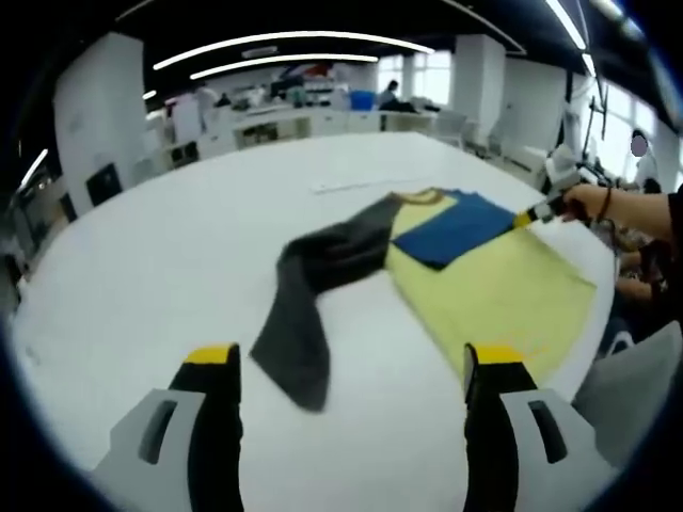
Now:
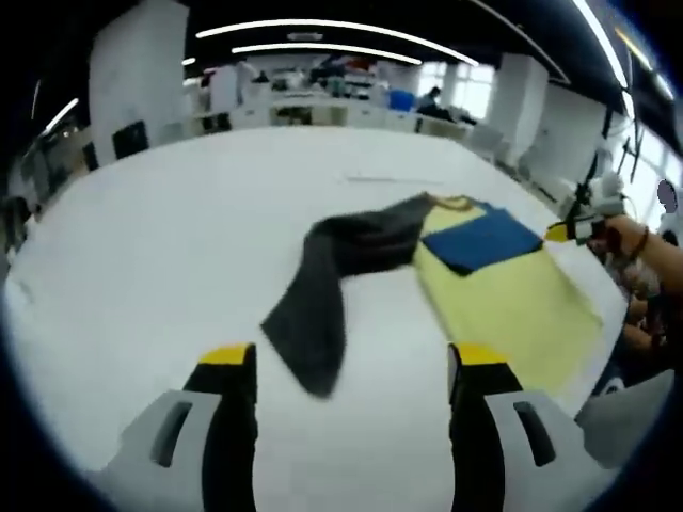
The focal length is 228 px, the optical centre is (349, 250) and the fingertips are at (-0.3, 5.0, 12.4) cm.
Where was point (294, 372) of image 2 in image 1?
[285, 390]
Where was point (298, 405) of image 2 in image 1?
[292, 420]
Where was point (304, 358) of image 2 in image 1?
[293, 377]
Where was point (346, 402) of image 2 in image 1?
[338, 412]
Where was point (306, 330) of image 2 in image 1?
[291, 350]
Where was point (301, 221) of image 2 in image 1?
[271, 243]
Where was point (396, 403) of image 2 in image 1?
[387, 406]
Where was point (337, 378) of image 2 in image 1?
[327, 391]
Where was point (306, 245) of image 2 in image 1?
[279, 270]
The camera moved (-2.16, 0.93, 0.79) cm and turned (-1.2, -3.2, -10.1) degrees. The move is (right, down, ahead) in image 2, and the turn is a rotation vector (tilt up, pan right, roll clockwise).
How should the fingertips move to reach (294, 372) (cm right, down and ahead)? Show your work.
Same point in image 1: (285, 390)
Lens distortion: too large to triangulate
Depth by eye ≈ 17.0 cm
Right of the camera ≈ -4.7 cm
Down from the camera ≈ 10.4 cm
From the fingertips = (right, down, depth) - fingertips = (-4.7, 10.4, 17.0) - (-0.3, 5.0, 12.4) = (-4.4, 5.4, 4.6) cm
If I closed now, would that point be between the fingertips? no
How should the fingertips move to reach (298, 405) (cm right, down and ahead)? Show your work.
Same point in image 1: (292, 420)
Lens distortion: too large to triangulate
Depth by eye ≈ 14.9 cm
Right of the camera ≈ -4.1 cm
Down from the camera ≈ 12.5 cm
From the fingertips = (right, down, depth) - fingertips = (-4.1, 12.5, 14.9) - (-0.3, 5.0, 12.4) = (-3.8, 7.5, 2.5) cm
If I closed now, would that point be between the fingertips? no
